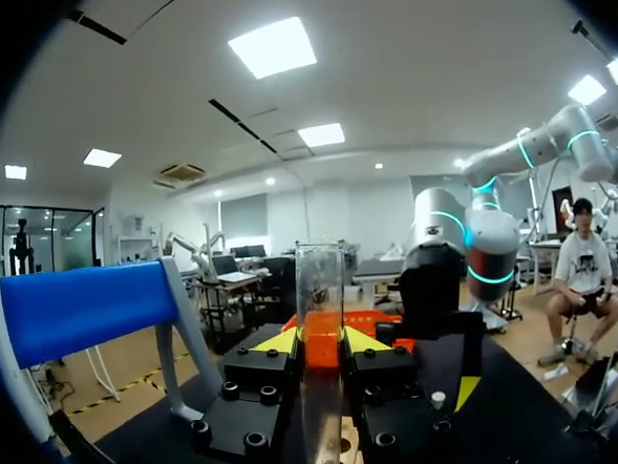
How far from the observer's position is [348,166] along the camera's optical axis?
4.26 meters

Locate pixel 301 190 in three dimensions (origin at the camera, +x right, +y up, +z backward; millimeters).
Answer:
(-185, 1029, -5477)

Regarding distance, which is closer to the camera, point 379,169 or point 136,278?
point 136,278

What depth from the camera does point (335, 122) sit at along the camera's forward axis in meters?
2.74

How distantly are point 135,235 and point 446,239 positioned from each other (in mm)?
4892

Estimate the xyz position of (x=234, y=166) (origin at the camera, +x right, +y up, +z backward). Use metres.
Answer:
(-1.413, 1.253, -3.945)

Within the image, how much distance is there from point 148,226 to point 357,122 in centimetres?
441.6

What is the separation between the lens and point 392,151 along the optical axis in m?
3.53

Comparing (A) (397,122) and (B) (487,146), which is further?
(B) (487,146)

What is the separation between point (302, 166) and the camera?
13.607ft

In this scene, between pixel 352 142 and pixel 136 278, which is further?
pixel 352 142

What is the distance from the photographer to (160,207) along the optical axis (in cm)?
423.1

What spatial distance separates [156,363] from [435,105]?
424.6 cm

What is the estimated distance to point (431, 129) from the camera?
2793 millimetres

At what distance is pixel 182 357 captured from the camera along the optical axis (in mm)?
1729

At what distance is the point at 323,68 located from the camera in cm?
168.5

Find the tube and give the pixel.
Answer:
(320, 298)

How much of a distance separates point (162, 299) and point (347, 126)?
3.16 meters
